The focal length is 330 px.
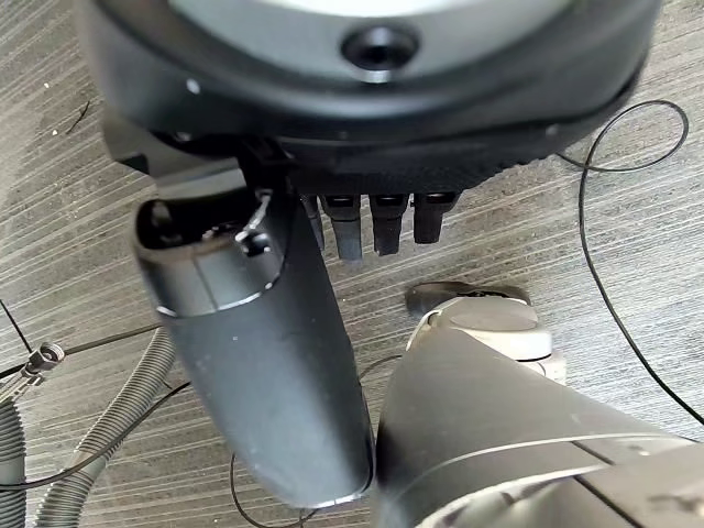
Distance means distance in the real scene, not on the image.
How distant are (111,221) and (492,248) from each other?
765 mm

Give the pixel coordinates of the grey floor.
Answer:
[616,165]

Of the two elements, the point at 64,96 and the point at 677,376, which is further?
the point at 64,96

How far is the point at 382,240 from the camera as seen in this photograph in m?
0.188

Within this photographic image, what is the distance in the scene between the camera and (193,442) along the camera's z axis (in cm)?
72.7

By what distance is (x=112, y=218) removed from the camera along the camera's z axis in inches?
27.98

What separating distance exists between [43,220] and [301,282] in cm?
99.3

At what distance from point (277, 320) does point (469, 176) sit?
0.053m

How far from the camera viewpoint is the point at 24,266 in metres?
0.794

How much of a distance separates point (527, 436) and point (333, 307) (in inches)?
2.26

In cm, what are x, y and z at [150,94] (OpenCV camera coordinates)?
(-2.8, -2.6, 4.7)

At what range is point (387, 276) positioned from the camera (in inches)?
23.07

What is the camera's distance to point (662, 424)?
0.501 metres

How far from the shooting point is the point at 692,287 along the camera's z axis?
1.580 ft

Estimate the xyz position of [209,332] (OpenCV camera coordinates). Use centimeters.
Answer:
(-2.6, 1.1, 6.2)

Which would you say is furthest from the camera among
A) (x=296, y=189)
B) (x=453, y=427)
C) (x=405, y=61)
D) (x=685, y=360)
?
(x=685, y=360)

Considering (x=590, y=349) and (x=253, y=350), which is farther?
(x=590, y=349)

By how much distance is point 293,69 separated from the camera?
0.149ft
